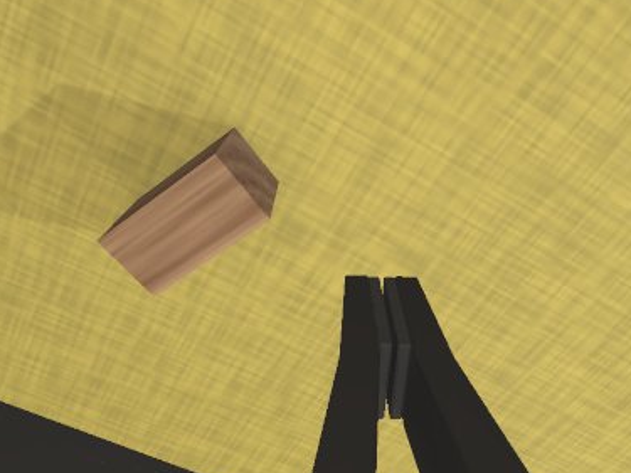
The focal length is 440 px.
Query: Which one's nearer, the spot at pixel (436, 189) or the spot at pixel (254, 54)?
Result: spot at pixel (254, 54)
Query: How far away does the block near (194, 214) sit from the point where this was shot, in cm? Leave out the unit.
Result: 15.9
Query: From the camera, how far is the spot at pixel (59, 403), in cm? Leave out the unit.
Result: 25.7
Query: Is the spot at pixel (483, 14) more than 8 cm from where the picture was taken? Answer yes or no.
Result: yes
